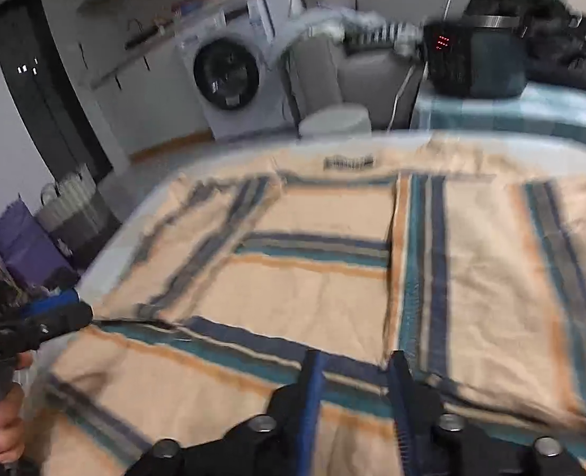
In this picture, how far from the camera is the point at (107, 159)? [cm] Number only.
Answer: 259.3
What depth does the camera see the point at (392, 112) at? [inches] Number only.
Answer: 56.1
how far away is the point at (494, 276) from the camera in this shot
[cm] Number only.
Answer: 19.6
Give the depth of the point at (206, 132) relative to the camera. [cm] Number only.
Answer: 225.7
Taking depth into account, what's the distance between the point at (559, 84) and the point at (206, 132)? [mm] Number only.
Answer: 2146
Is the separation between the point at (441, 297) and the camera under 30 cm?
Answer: yes
